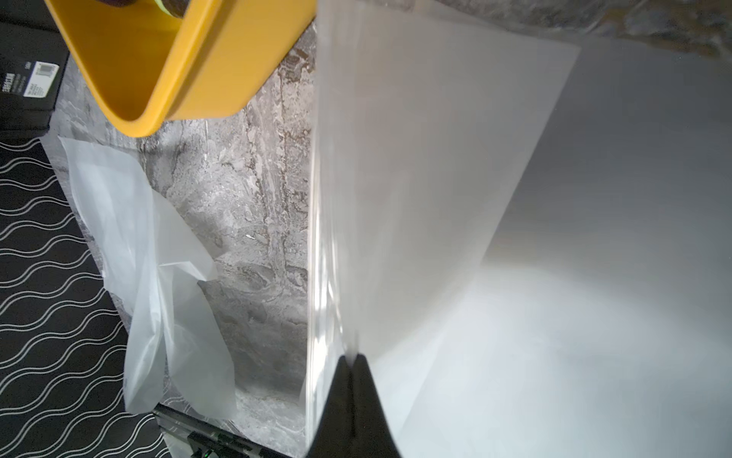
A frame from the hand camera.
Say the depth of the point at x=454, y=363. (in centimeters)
14.1 cm
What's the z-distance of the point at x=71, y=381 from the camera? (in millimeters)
496 mm
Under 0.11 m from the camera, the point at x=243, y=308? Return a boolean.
False
